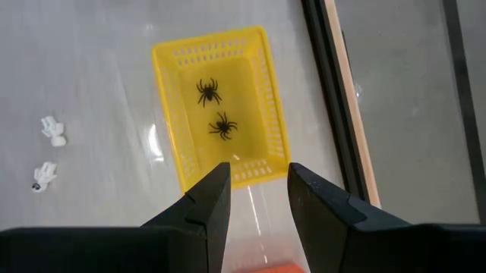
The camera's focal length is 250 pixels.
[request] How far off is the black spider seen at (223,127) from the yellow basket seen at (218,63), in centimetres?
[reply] 7.5 centimetres
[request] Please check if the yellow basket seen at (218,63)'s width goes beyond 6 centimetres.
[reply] yep
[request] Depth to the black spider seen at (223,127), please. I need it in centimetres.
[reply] 29.3 centimetres
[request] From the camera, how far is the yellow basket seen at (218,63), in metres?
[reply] 0.285 metres
